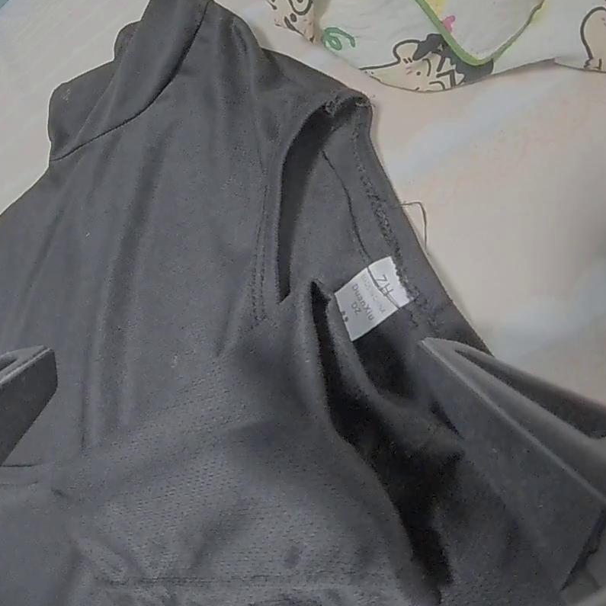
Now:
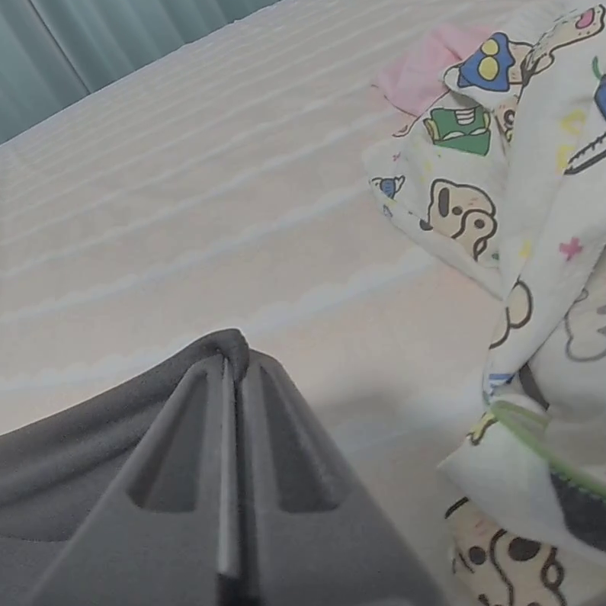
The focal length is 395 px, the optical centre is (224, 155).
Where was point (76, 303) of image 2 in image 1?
[82, 50]
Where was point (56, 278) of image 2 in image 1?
[65, 49]
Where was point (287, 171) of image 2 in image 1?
out of view
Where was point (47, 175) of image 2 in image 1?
[41, 10]
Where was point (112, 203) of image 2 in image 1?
out of view
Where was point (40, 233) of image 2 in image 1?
[47, 38]
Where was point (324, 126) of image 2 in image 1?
out of view
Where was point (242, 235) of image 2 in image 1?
out of view
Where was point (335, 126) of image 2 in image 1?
out of view
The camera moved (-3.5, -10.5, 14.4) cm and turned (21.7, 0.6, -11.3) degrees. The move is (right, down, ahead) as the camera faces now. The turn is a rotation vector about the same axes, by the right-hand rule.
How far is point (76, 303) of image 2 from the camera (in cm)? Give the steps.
Match in image 1: (82, 50)
Lens distortion: too large to triangulate
Depth by eye ≈ 30.6 cm
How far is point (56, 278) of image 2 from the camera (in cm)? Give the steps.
Match in image 1: (65, 49)
Lens distortion: too large to triangulate
Depth by eye ≈ 35.3 cm
